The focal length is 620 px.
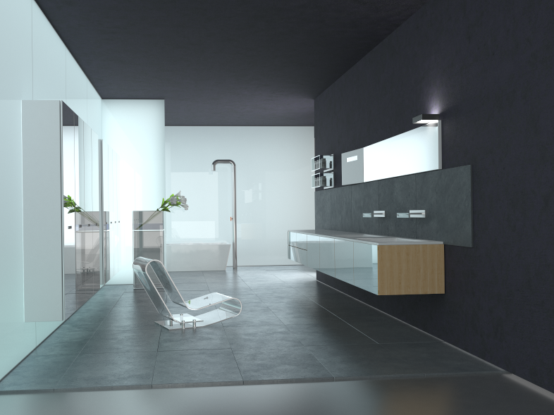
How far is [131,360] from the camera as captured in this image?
19.6 feet

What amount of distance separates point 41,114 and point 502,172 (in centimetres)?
440

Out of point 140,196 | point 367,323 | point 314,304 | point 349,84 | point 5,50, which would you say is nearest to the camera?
point 5,50

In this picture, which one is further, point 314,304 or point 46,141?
point 314,304

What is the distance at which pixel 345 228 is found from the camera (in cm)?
1073

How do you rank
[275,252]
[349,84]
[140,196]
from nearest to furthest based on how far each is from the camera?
[349,84]
[140,196]
[275,252]

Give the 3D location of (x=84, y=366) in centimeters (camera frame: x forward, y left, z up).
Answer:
(577, 181, -149)

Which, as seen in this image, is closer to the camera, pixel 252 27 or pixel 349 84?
pixel 252 27

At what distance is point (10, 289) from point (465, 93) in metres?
4.75

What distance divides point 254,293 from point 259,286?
42.0 inches

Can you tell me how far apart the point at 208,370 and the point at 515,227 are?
2.93 meters

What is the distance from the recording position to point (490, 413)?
14.7 ft

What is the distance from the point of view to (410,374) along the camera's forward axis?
5.48 metres

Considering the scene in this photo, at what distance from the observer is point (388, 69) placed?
28.1 feet

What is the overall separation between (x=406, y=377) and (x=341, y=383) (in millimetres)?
613

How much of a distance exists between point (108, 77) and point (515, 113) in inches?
287

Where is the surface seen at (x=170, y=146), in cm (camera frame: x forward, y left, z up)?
(1651, 284, 161)

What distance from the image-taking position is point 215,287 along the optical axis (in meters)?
11.9

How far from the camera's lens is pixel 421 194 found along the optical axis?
7.38 meters

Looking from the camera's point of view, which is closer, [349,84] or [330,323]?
[330,323]

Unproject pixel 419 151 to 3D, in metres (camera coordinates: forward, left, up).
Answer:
(7.38, -1.66, 0.66)

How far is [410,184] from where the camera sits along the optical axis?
7.73 meters

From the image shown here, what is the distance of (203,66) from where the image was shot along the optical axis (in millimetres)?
10023
